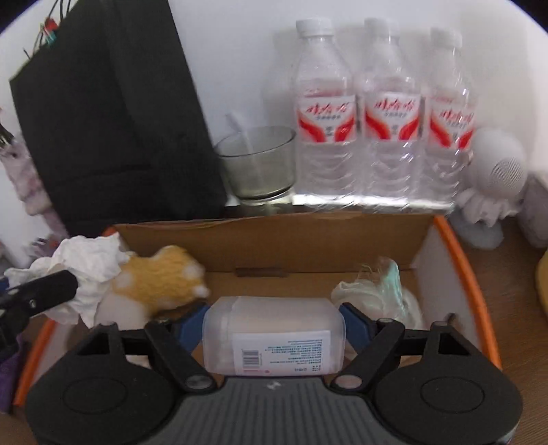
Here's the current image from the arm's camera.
Depth check: which is nearer the camera, the spot at pixel (278,119) or the spot at pixel (316,259)?
A. the spot at pixel (278,119)
B. the spot at pixel (316,259)
B. the spot at pixel (316,259)
Depth check: which is nearer the camera, the spot at pixel (425,208) or the spot at pixel (422,111)?
A. the spot at pixel (422,111)
B. the spot at pixel (425,208)
A. the spot at pixel (422,111)
Between the spot at pixel (152,300) and the spot at pixel (421,136), what's the distance?
A. 12 centimeters
B. 45 centimeters
C. 19 centimeters
D. 29 centimeters
D. 29 centimeters
Give me the depth of the spot at pixel (455,142).
A. 89 centimeters
B. 31 centimeters
C. 18 centimeters
D. 52 centimeters
C. 18 centimeters
What's the z-distance of the spot at pixel (421,136) from the camera?
A. 20 centimeters
B. 35 centimeters
A. 20 centimeters
how far away is the spot at pixel (152,300) from the camera in this shot
A. 12 centimeters
B. 21 centimeters
C. 37 centimeters
B. 21 centimeters
